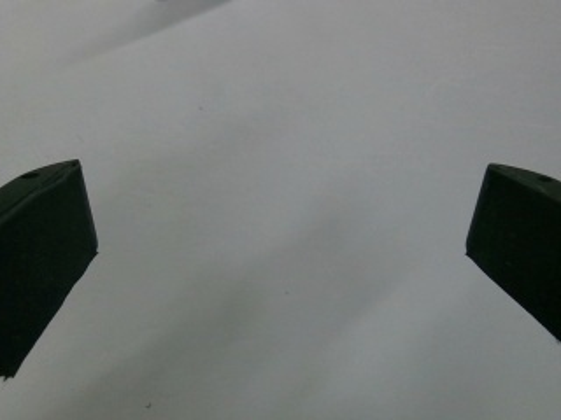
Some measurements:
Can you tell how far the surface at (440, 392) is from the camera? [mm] 144
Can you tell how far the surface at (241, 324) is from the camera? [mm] 147
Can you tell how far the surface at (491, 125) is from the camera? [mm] 212
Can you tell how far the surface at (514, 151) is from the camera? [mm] 205
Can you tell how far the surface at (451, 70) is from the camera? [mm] 230
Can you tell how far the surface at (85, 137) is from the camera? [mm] 180
